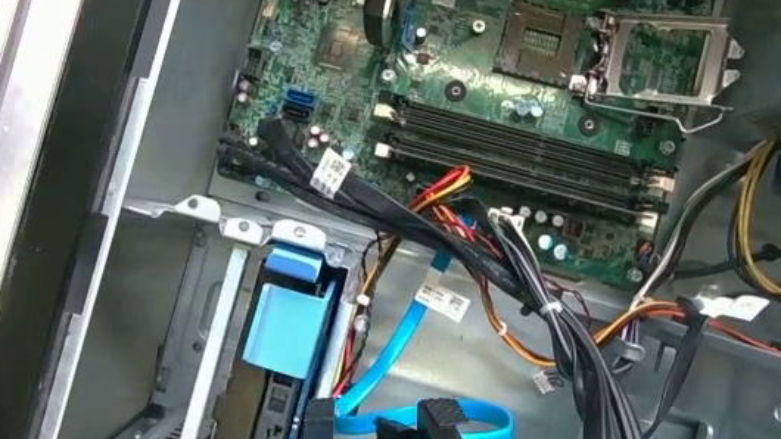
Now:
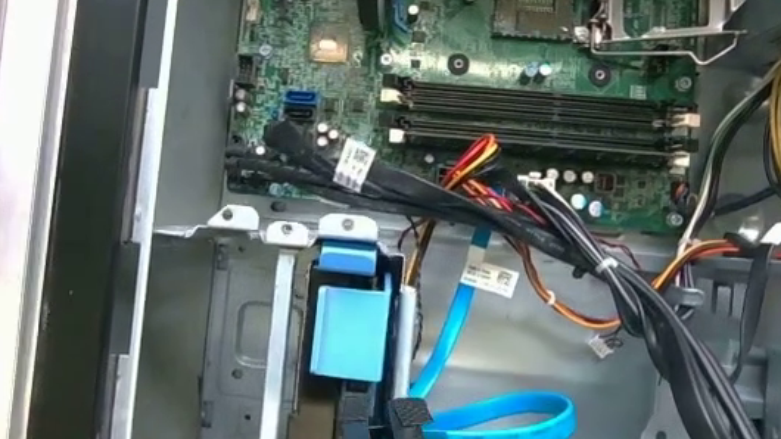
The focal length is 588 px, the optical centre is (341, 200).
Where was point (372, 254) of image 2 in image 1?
[317, 262]
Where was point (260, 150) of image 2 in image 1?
[252, 141]
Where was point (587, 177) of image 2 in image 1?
[557, 220]
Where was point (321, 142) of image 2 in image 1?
[312, 143]
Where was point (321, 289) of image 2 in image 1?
[265, 286]
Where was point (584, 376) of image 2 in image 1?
[523, 406]
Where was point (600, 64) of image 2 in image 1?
[591, 114]
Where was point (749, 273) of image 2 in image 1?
[682, 340]
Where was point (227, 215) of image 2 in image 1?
[192, 204]
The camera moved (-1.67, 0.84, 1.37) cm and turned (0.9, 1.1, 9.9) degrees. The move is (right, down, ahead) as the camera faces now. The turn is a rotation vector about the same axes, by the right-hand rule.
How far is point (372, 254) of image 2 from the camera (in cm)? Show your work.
Match in image 1: (317, 262)
Lens distortion: small
With the camera's turn undone = (317, 262) rotated by (-0.9, -1.1, -9.9) degrees = (318, 276)
Shift in x = 318 − 372 = -54 px
Pixels from centre = 318 − 341 = -23 px
Depth = (focal length × move right − pixels from centre × move ahead) / shift = (588 × (-1.67) − (-23) × 1.37) / (-54) = (-981.96 − (-31.51)) / (-54) = -950.45 / (-54) = 17.6 cm
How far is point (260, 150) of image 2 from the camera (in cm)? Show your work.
Match in image 1: (252, 141)
Lens distortion: small
With the camera's turn undone = (252, 141) rotated by (-0.9, -1.1, -9.9) degrees = (233, 167)
Shift in x = 233 − 260 = -27 px
Pixels from centre = 233 − 341 = -108 px
Depth = (focal length × move right − pixels from centre × move ahead) / shift = (588 × (-1.67) − (-108) × 1.37) / (-27) = (-981.96 − (-147.96)) / (-27) = -834 / (-27) = 30.9 cm
